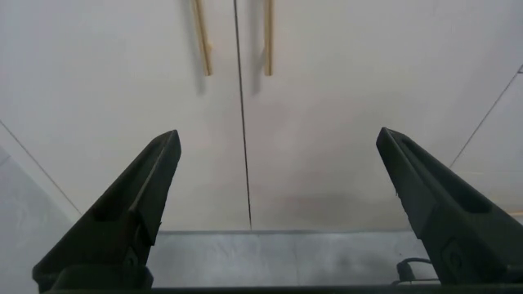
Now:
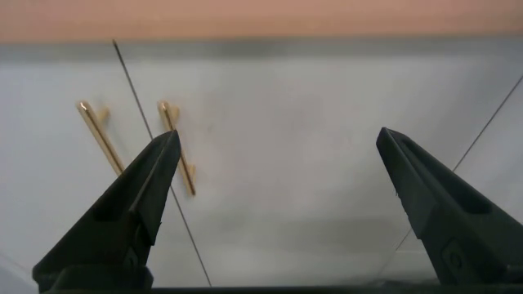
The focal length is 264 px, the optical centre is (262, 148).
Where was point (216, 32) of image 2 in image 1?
out of view
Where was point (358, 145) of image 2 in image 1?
[441, 11]
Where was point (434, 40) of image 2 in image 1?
out of view
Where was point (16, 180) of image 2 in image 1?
[84, 60]
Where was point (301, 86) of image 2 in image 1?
out of view
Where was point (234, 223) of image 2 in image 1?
[294, 129]
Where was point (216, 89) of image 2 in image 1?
out of view
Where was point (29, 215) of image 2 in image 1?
[85, 117]
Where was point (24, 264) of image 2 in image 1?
[62, 195]
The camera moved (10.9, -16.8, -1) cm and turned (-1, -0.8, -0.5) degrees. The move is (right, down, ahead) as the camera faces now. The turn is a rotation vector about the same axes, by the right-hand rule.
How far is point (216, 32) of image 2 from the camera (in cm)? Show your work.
In image 1: out of view, so can't triangulate
Estimated depth ≈ 20.8 cm
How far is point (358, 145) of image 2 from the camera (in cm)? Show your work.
In image 1: (441, 11)
Lens distortion: small
Without the rotation = (441, 11) rotated by (1, 0.8, 0.5) degrees = (449, 5)
Disparity in y = 5 - 145 = -140 px
Pixels from centre = 5 - 148 = -143 px
Depth = (focal length * move down - pixels from centre * move ahead) / disparity = (264 * (-16.8) - (-143) * (-1)) / (-140) = (-4435.2 - 143) / (-140) = -4578.2 / (-140) = 32.7 cm
